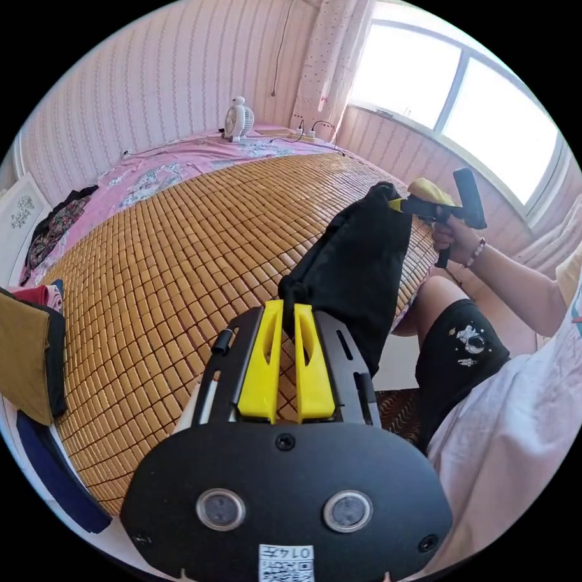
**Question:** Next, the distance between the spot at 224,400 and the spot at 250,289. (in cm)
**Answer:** 28.1

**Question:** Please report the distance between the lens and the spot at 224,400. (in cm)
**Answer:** 5.9

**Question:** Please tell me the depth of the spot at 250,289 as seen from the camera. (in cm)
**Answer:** 33.2

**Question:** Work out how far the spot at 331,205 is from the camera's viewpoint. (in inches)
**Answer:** 20.9

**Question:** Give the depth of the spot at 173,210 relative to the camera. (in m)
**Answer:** 0.439

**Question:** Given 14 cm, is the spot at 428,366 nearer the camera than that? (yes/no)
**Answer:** No

